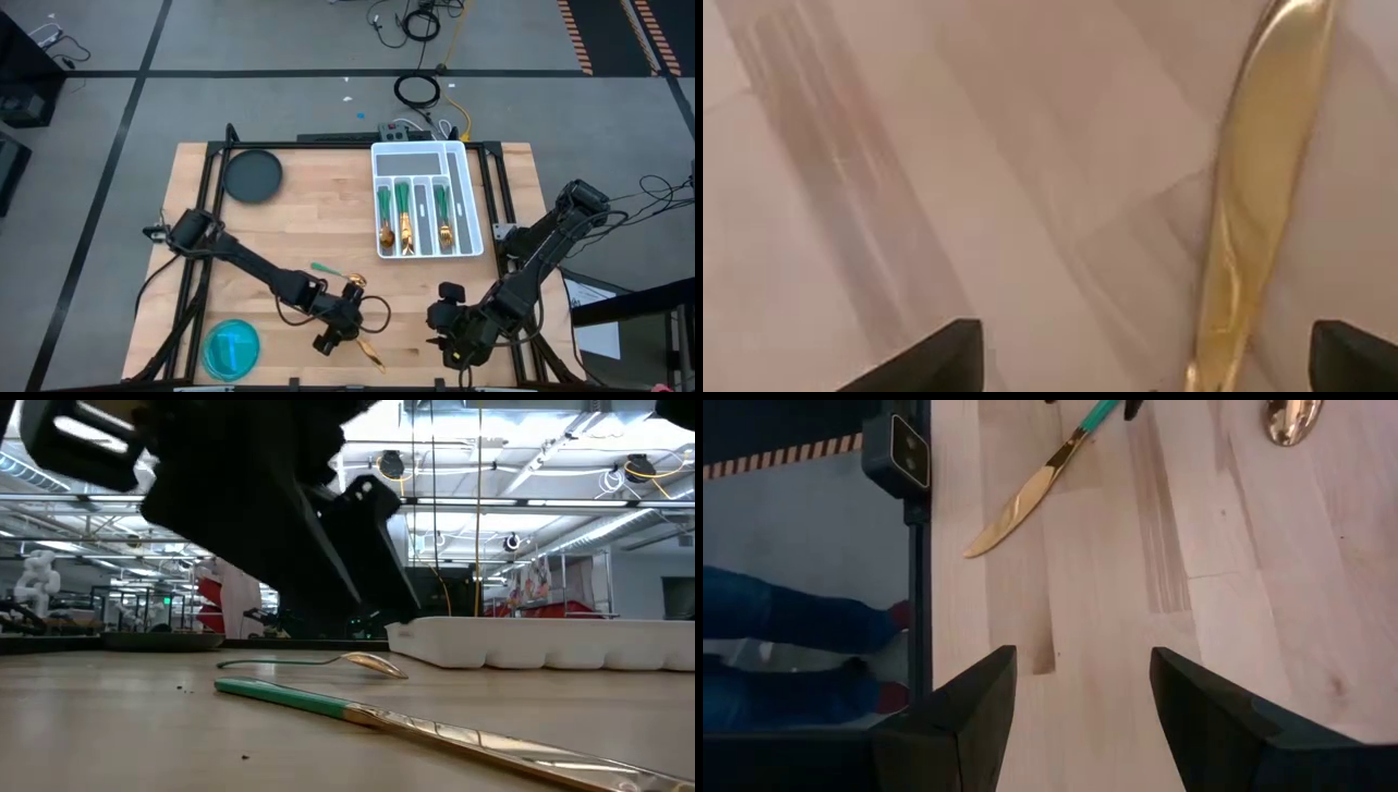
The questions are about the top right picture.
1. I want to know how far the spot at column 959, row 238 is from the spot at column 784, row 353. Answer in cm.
About 4.6 cm.
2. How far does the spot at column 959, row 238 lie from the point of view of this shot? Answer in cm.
Roughly 15.4 cm from the viewpoint.
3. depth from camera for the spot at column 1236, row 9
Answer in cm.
I'd estimate 16.9 cm.
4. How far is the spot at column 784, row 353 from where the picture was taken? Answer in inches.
The camera is 5.8 in from the spot at column 784, row 353.
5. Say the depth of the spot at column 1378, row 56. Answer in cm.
Its depth is about 16.0 cm.
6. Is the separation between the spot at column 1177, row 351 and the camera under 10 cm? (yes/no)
no
